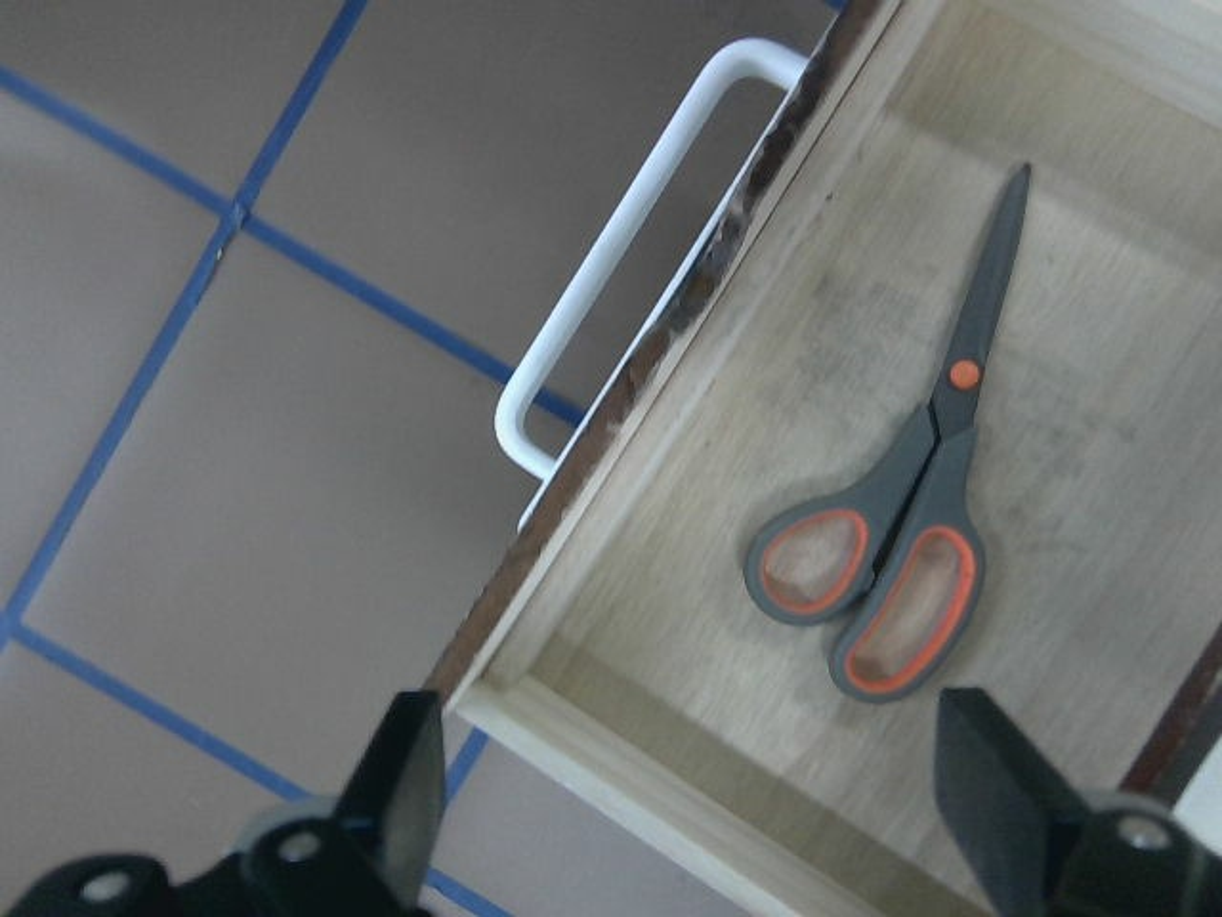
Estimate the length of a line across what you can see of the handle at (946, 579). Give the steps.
Actual size ≈ 3.3 cm
Edge pixels: (893, 552), (978, 595)
Size in pixels = √((978 − 893)² + (595 − 552)²) = 95 px
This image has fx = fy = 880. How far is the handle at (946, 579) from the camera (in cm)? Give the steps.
Depth = focal length × actual size ÷ size in pixels = 880 × 3.3 ÷ 95 = 30.6 cm
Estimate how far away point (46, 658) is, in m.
0.46
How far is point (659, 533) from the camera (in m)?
0.32
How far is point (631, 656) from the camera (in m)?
0.32
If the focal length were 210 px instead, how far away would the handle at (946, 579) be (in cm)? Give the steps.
Depth = focal length × actual size ÷ size in pixels = 210 × 3.3 ÷ 95 = 7.3 cm
